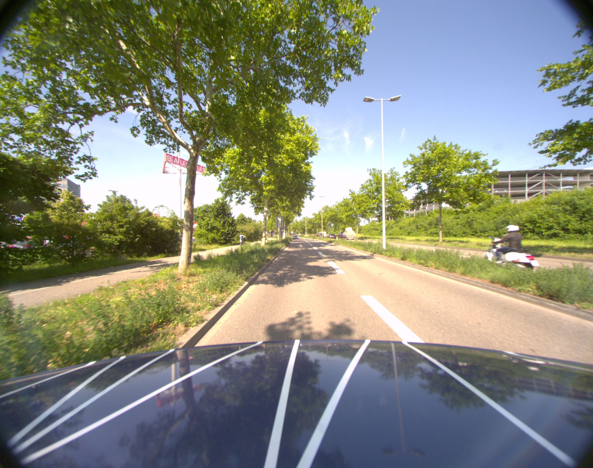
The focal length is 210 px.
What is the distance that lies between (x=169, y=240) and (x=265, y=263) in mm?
10823

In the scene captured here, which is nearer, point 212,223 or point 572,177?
point 212,223

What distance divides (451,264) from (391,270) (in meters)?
2.13

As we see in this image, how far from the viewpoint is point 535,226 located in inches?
884

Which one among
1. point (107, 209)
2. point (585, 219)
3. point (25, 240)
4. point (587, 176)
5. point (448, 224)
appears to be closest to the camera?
point (25, 240)

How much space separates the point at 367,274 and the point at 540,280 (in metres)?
4.36

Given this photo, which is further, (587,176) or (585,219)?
(587,176)

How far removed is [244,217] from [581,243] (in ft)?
230

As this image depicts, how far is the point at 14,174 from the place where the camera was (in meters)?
6.70

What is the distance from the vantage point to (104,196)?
46.0 ft

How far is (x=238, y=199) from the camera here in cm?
2414

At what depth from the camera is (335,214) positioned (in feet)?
215

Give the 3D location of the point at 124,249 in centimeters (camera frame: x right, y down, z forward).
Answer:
(-1066, 81, 1281)

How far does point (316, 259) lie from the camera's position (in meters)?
13.0

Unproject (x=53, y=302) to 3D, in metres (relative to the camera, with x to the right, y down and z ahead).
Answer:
(-6.17, 1.67, 5.27)

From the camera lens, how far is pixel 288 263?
453 inches

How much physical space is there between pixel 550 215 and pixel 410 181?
590 inches

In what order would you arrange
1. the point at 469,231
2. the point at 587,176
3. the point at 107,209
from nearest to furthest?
the point at 107,209
the point at 469,231
the point at 587,176

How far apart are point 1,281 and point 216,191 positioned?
51.5 ft

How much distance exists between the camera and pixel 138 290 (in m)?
5.88

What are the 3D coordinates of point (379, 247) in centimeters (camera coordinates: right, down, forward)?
(511, 72, 1306)

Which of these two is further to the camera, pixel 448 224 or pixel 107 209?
pixel 448 224

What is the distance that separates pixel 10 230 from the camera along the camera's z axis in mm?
8119
